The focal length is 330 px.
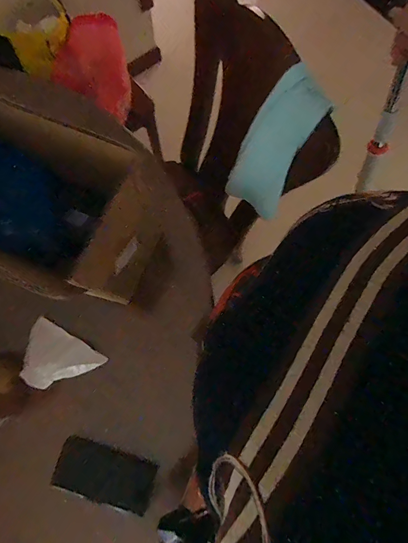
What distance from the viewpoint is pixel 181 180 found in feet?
3.862

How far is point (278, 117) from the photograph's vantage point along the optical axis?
1.821 ft

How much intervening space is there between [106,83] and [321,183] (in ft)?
2.412

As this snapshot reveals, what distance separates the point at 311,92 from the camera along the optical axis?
0.497 m

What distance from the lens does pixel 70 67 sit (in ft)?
3.019

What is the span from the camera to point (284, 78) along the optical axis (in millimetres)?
505

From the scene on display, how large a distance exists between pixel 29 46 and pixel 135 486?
1.088 metres

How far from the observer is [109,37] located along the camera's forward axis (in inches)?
36.27

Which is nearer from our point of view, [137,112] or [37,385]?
[37,385]

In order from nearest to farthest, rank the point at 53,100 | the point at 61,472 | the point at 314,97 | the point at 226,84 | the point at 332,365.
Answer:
the point at 332,365 → the point at 314,97 → the point at 61,472 → the point at 226,84 → the point at 53,100

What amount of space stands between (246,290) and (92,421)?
427 mm

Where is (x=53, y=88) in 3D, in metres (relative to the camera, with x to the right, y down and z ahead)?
(-0.446, -0.546, 0.927)

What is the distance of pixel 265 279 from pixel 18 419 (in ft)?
1.632

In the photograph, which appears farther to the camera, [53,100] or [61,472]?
[53,100]

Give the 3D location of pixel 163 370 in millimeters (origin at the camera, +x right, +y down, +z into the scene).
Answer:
(-82, 195, 686)

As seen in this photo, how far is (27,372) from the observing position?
59.4cm

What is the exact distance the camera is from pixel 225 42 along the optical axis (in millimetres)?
609

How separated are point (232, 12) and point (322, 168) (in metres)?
0.327

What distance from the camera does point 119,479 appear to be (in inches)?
23.98

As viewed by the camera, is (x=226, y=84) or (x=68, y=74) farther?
(x=68, y=74)

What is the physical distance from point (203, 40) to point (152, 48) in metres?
1.175

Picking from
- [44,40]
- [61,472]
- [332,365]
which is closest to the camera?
[332,365]

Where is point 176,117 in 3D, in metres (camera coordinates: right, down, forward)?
(-0.172, -0.985, 2.004)
